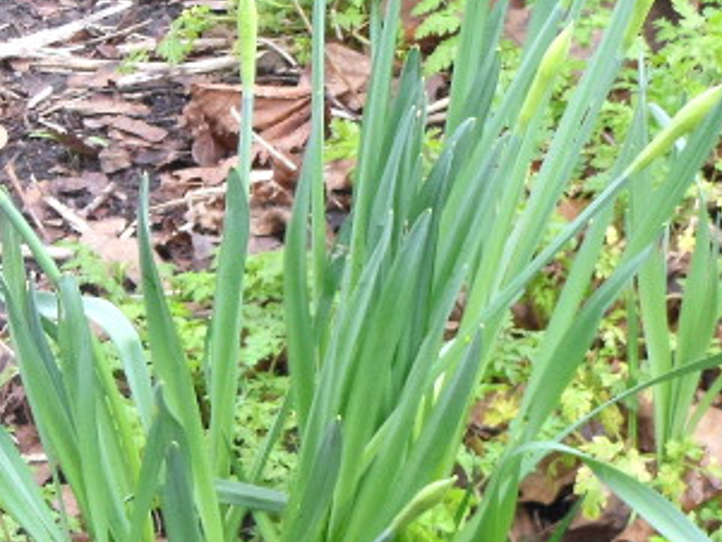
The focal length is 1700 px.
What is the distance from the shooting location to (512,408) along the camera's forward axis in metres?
2.25

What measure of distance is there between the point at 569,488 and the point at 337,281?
67 cm

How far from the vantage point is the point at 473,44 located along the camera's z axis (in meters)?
2.03

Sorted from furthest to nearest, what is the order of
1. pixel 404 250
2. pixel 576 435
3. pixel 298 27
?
pixel 298 27 → pixel 576 435 → pixel 404 250

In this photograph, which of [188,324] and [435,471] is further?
[188,324]

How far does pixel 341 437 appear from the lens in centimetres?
163

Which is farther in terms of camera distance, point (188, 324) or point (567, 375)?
point (188, 324)

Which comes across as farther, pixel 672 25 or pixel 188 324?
pixel 672 25

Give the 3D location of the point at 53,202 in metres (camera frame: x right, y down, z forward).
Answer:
(-0.56, -0.12, 3.09)

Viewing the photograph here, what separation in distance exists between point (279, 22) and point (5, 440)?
5.66 ft

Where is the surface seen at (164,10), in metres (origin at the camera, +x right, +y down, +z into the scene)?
(-0.43, -0.56, 3.67)

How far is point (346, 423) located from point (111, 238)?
1.30 m

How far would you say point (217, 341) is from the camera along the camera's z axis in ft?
6.11

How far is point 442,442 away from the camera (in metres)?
1.76

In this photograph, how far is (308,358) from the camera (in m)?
1.85

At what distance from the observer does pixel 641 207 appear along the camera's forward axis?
210cm

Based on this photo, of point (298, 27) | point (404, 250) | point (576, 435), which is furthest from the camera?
point (298, 27)

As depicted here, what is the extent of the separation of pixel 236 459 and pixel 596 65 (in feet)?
2.50

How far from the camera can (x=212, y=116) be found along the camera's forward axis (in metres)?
3.21

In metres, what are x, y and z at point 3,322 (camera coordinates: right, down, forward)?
(-0.60, 0.09, 2.84)

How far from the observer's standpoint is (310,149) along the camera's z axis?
1.91m

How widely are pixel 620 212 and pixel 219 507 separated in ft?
3.11

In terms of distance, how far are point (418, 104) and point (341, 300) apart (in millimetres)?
224
